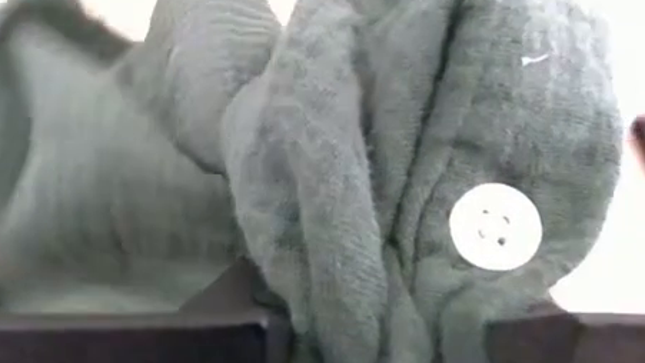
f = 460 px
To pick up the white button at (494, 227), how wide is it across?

0.5 inches.

